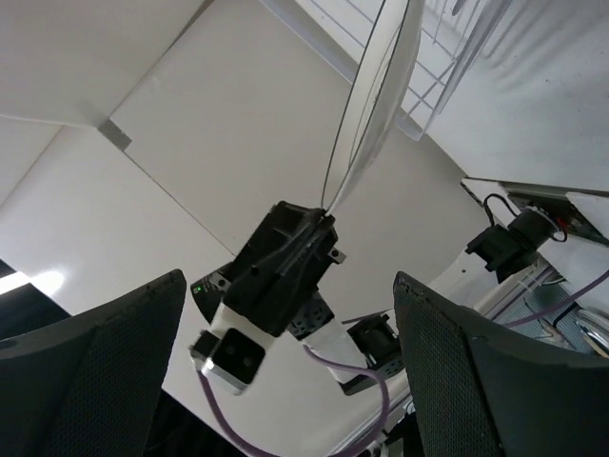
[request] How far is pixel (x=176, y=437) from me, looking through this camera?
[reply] Maybe 229.6 cm.
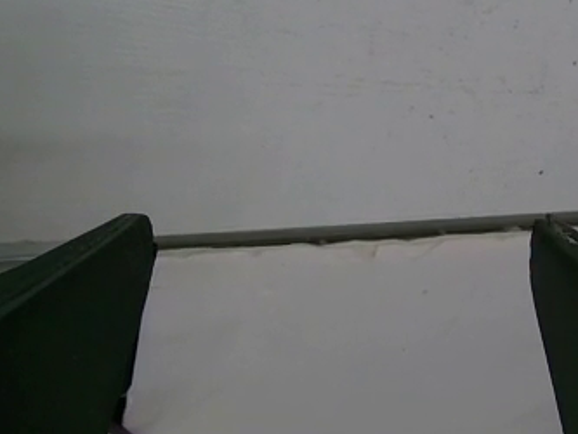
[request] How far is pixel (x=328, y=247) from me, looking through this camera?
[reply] Maybe 41.2 cm.
